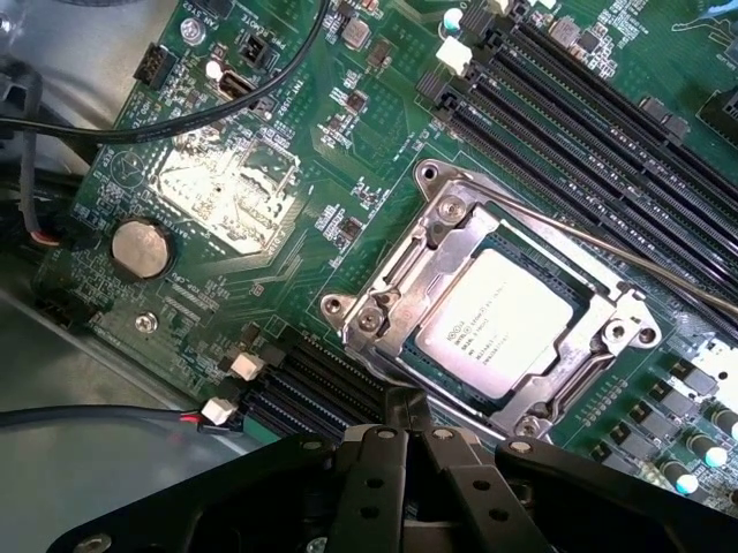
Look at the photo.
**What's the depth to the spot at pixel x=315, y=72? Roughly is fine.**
14 centimeters

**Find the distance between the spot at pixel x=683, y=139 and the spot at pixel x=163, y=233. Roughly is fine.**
17 centimeters

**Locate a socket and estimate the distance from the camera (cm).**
x=386, y=282, 15 centimeters

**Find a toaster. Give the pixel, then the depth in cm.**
I can't answer that: there isn't a toaster in the photo.

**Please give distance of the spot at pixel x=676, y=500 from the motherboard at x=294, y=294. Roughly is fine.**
12 centimeters

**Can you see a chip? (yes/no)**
Yes

